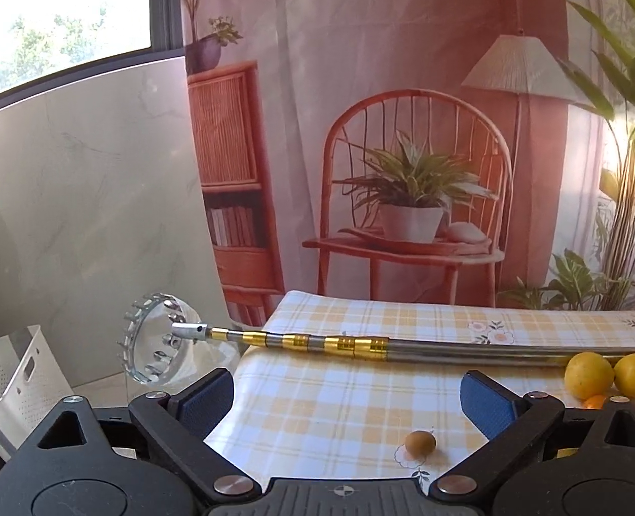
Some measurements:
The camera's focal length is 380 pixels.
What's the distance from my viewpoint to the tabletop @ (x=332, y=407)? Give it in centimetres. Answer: 38.8
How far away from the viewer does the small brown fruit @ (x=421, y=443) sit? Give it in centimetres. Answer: 31.6
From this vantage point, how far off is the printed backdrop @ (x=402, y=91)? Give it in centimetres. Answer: 69.5
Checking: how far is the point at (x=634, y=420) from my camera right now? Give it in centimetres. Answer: 6.3
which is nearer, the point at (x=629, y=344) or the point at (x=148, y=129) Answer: point at (x=629, y=344)
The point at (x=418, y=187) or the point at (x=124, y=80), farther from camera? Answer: point at (x=124, y=80)
